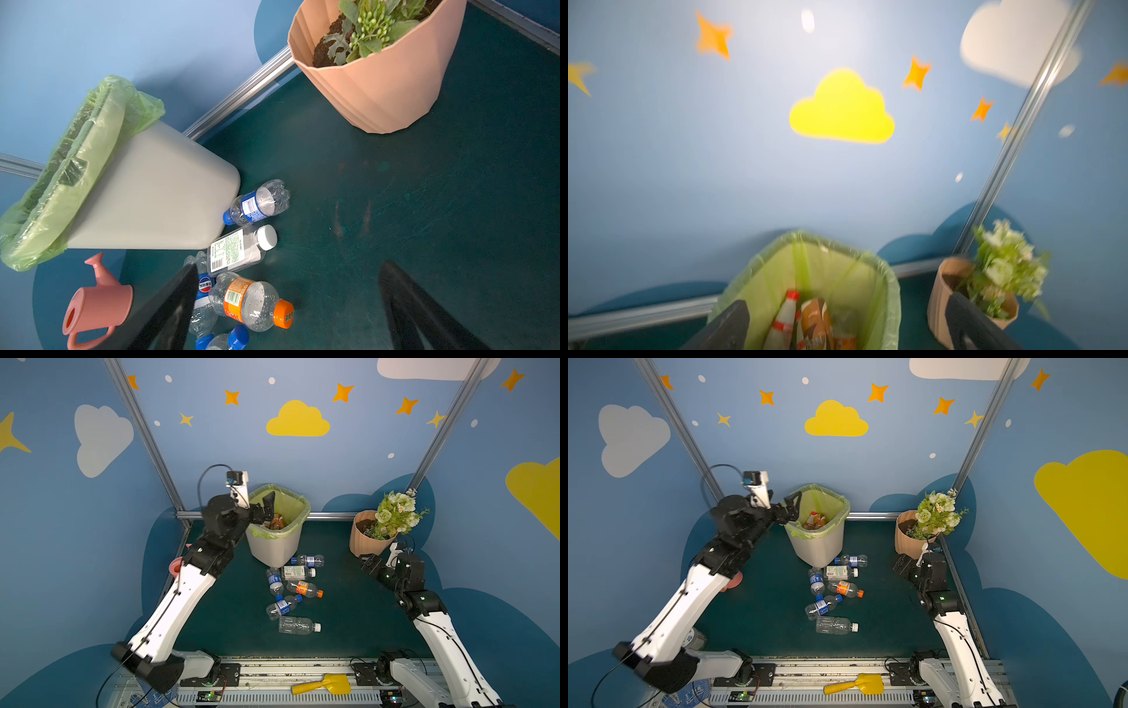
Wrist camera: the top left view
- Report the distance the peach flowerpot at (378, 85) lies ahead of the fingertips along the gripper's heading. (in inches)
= 6.7
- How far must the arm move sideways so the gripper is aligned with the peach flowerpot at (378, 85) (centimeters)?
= right by 11.1
